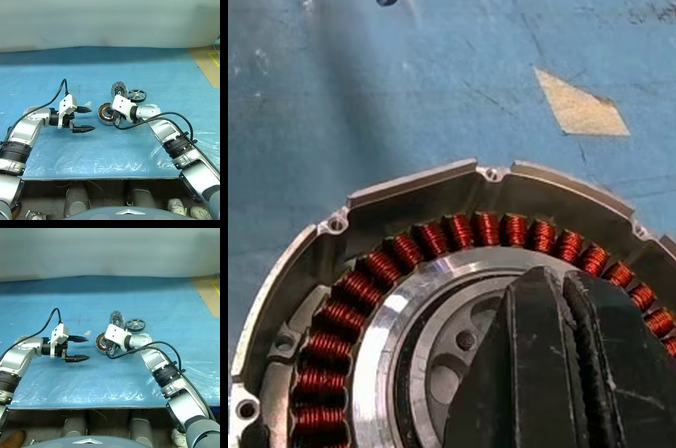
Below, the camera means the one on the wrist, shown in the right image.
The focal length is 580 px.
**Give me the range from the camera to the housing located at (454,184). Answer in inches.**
4.7 inches

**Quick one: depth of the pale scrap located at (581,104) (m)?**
0.181 metres

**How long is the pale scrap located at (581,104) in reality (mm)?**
29 millimetres

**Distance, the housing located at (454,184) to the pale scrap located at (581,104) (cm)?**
7.7 centimetres

